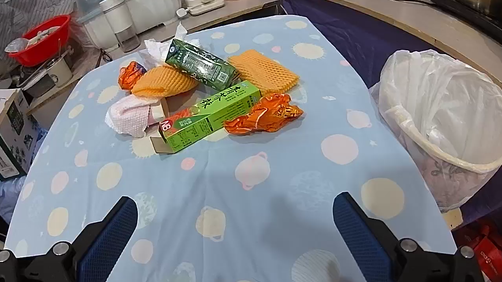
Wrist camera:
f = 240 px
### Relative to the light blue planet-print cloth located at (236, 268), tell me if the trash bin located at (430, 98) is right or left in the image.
Right

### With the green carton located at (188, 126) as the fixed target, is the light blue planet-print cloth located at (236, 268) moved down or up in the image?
Up

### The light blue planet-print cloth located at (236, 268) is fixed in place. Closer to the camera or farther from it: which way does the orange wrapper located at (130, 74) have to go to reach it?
Closer

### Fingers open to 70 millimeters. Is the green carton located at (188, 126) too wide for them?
No

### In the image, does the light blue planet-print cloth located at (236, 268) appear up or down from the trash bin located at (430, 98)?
Down

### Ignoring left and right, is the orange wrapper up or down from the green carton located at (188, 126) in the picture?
Up

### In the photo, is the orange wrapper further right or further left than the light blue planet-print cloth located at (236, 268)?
Left

